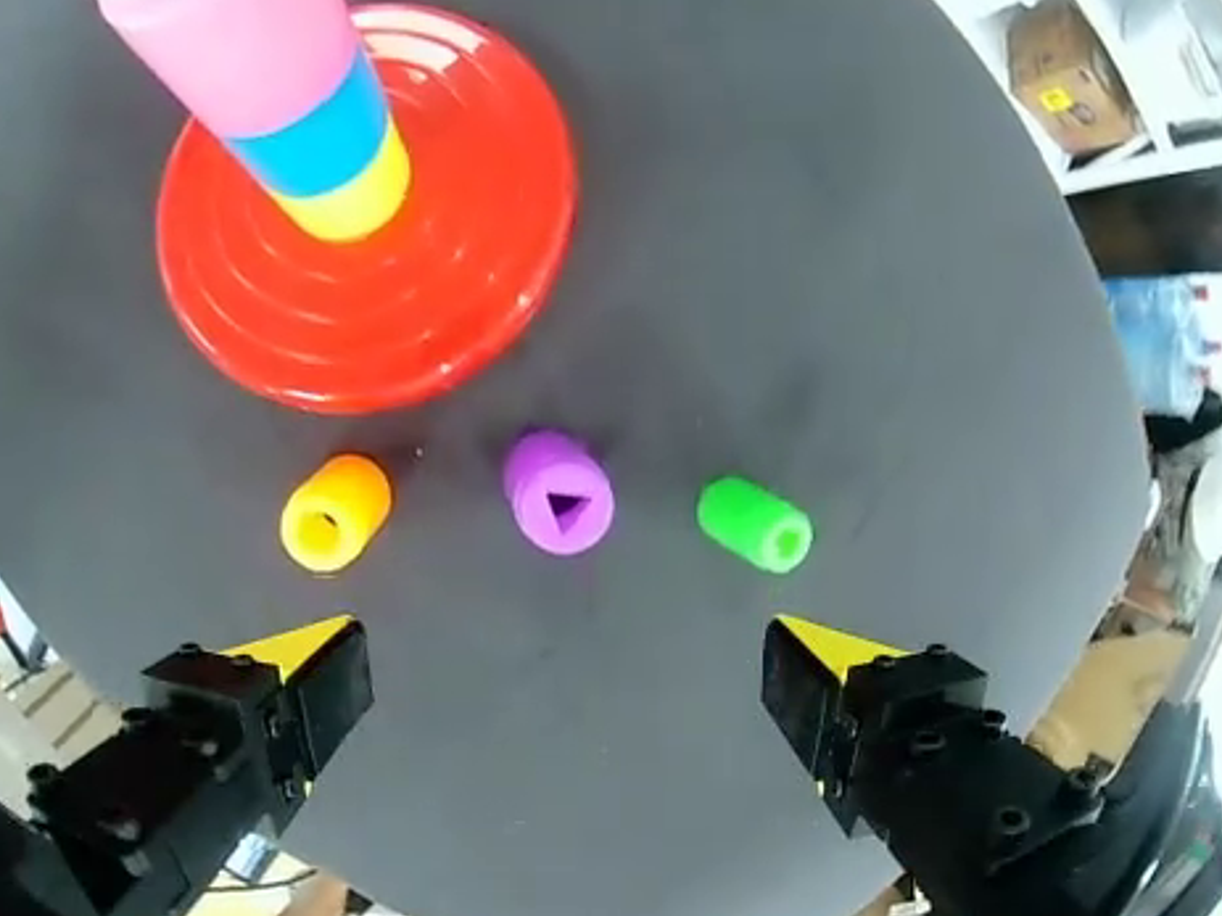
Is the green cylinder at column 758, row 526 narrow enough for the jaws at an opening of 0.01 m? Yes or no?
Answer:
no
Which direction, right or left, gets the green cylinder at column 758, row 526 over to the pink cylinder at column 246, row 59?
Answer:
left
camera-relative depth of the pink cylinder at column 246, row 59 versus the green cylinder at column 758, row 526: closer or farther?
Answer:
closer
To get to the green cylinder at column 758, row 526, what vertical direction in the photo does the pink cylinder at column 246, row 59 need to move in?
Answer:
down
